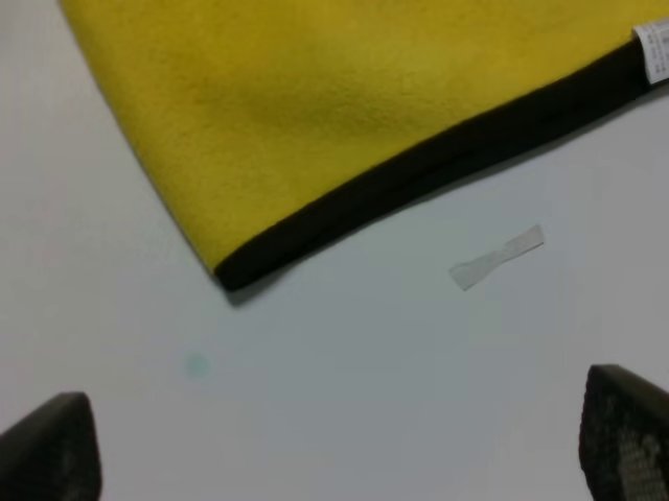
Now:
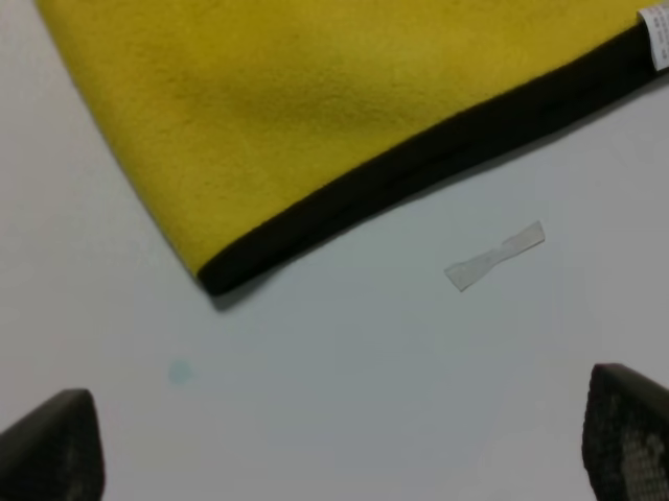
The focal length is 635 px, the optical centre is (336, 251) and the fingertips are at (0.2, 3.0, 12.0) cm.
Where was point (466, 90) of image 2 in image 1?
[471, 99]
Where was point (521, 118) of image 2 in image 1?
[522, 127]
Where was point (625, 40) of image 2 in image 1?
[621, 55]
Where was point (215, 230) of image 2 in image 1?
[232, 228]
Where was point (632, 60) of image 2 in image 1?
[629, 74]
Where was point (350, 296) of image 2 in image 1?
[360, 293]
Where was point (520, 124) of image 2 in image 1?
[521, 133]
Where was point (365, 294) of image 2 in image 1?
[373, 292]
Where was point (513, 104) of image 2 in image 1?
[515, 114]
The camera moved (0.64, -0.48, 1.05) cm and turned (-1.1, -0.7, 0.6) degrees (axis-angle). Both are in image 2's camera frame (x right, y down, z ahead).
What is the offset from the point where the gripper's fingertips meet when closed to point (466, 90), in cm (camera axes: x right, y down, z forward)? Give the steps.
In image 1: (471, 99)
Lens distortion: small
Corrected for the turn = (471, 99) rotated by (1.1, 0.7, -0.6) degrees = (478, 84)
Disparity in x = 478 − 466 = 12 px
Pixels from centre = 478 − 336 = 142 px
Depth = (focal length × move right − pixels from centre × move ahead) / disparity = (635 × 0.64 − 142 × 1.05) / 12 = (406.4 − 149.1) / 12 = 257.3 / 12 = 21.4 cm
Right of the camera = (x − centre x) × depth / focal length = (466 − 336) × 21.4 / 635 = 4.4 cm
Down from the camera = (y − centre y) × depth / focal length = (90 − 251) × 21.4 / 635 = -5.4 cm
From the fingertips = (right, down, depth) − fingertips = (4.4, -5.4, 21.4) − (0.2, 3.0, 12.0) = (4.2, -8.4, 9.4) cm
If I closed now, would that point be between the fingertips? no
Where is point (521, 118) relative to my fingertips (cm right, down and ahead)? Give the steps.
In image 1: (522, 127)
Lens distortion: small
Corrected for the turn = (522, 127) rotated by (1.1, 0.7, -0.6) degrees = (530, 112)
Disparity in x = 530 − 521 = 9 px, too small to triangulate
Depth by eye ≈ 21.3 cm
Right of the camera = (x − centre x) × depth / focal length = (521 − 336) × 21.3 / 635 = 6.2 cm
Down from the camera = (y − centre y) × depth / focal length = (118 − 251) × 21.3 / 635 = -4.5 cm
From the fingertips = (right, down, depth) − fingertips = (6.2, -4.5, 21.3) − (0.2, 3.0, 12.0) = (6.0, -7.5, 9.3) cm
If I closed now, would that point be between the fingertips? no
